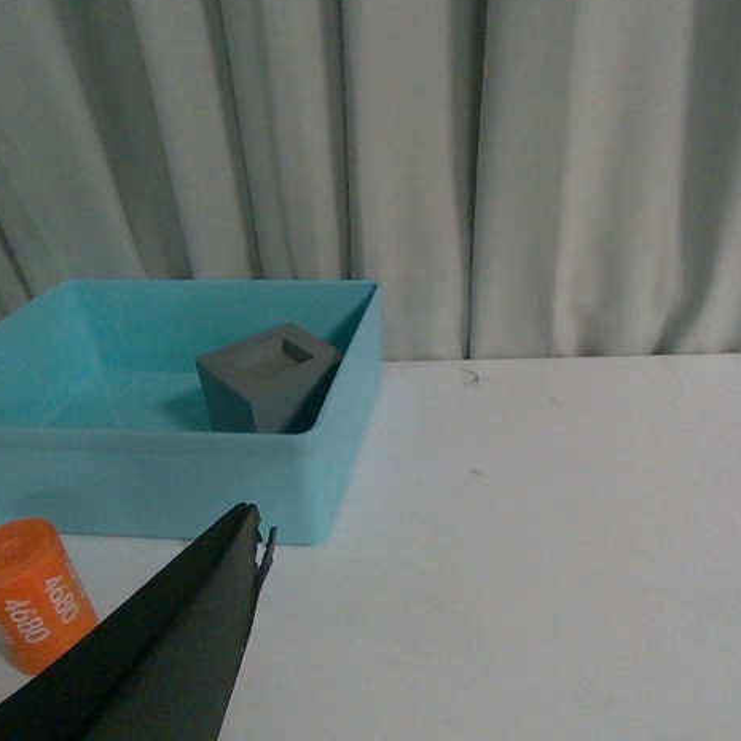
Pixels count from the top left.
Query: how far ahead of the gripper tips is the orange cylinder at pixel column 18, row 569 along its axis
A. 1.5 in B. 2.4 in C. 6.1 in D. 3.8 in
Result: C.
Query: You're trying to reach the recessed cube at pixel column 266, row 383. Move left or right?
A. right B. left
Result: B.
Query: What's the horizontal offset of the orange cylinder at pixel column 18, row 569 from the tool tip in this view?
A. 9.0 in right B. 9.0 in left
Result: B.
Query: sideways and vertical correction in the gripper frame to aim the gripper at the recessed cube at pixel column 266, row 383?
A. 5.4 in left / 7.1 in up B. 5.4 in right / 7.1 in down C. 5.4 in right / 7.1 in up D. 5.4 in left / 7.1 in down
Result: D.
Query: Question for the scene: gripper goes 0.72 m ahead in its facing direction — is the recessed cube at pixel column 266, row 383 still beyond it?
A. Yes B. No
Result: B.
